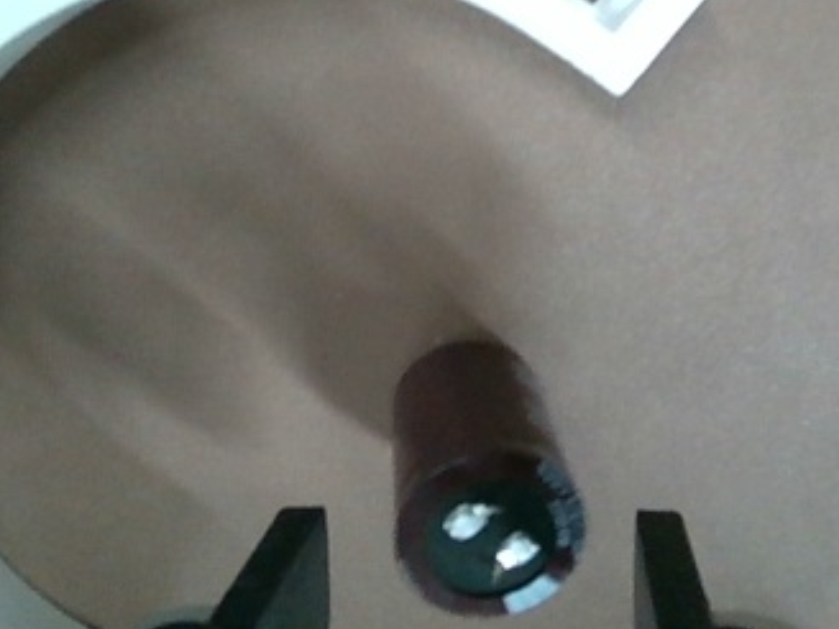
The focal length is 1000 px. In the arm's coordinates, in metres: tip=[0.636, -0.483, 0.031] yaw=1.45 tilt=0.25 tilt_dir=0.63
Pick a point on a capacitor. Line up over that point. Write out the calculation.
Capacitor: pixel (489, 507)
Going straight down, the gripper lands at: (458, 489)
Offset right in the image ≈ 0.001 m
Offset up in the image ≈ 0.024 m
Image right, in the arm's axes = (cos(yaw), sin(yaw)) = (cos(1.45), sin(1.45)) = (0.121, 0.993)
Image up, in the arm's axes = (-sin(yaw), cos(yaw)) = (-0.993, 0.121)
Move = offset right × image right + offset up × image up = 0.001 × (0.121, 0.993) + 0.024 × (-0.993, 0.121) = (-0.024, 0.004) m
Goal = tip + move = (0.636, -0.483) + (-0.024, 0.004) = (0.612, -0.479) m
Distance to move = √((-0.024)² + 0.004²) = 0.024 m
Lined up to begin with (within 0.02 m)? 0.024 ≥ 0.02, so no
